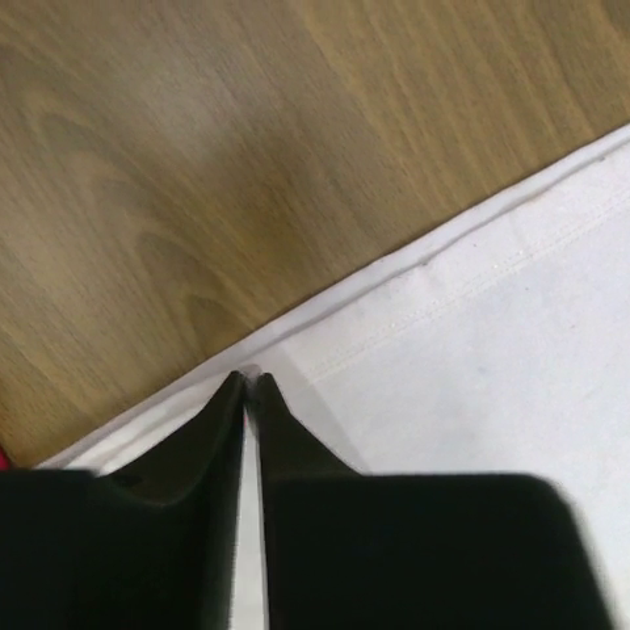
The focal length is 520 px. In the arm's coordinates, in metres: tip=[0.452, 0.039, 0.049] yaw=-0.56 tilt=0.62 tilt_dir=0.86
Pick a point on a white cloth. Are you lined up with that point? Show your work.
White cloth: pixel (517, 341)
Going straight down, the gripper lands at: (243, 351)
Gap right in the picture ≈ 0.100 m
Gap up in the picture ≈ 0.002 m
Picture right, in the arm's axes = (cos(yaw), sin(yaw)) = (cos(-0.56), sin(-0.56)) = (0.847, -0.531)
Picture up, in the arm's axes = (-sin(yaw), cos(yaw)) = (0.531, 0.847)
Move = gap right × picture right + gap up × picture up = 0.100 × (0.847, -0.531) + 0.002 × (0.531, 0.847) = (0.086, -0.051) m
Target = tip + move = (0.452, 0.039) + (0.086, -0.051) = (0.538, -0.012) m
Length of the move = √(0.086² + (-0.051)²) = 0.100 m
Lined up (within 0.02 m)? 0.100 ≥ 0.02, so no
